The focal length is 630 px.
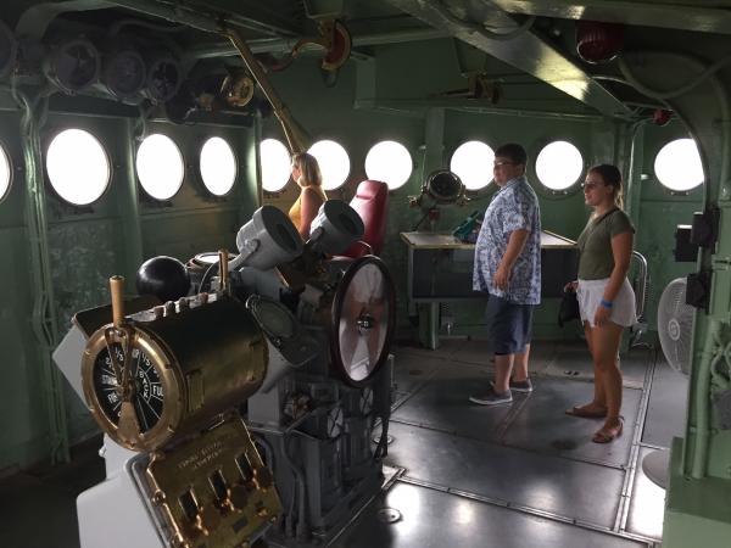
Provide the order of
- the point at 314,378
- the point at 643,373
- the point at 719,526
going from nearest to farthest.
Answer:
the point at 719,526, the point at 314,378, the point at 643,373

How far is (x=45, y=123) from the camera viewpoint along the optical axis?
3.28 meters

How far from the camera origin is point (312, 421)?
8.26 feet

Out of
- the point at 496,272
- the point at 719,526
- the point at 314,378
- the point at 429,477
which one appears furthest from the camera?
the point at 496,272

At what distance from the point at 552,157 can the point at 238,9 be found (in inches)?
137

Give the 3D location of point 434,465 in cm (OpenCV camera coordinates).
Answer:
(36, 101, 328)

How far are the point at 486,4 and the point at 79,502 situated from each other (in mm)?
1541

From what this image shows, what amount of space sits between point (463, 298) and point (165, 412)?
12.3ft

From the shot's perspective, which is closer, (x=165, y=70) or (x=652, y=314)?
(x=165, y=70)

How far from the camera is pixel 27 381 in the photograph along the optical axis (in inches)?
130

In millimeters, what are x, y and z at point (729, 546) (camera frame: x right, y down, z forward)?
(954, 714, 1641)

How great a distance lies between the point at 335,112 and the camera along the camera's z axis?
5285 mm

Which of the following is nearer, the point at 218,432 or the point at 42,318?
the point at 218,432

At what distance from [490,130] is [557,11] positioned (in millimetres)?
4067

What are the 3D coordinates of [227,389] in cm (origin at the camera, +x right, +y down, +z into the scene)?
(-34, 28, 154)

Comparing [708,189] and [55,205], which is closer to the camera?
[708,189]

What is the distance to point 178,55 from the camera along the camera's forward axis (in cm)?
357

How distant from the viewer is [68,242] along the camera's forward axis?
3.46 m

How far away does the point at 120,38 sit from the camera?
10.4 ft

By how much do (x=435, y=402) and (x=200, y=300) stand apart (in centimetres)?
275

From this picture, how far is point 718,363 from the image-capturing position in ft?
5.80

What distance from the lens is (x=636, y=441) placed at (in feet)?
11.6

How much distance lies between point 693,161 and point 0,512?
5.40 meters
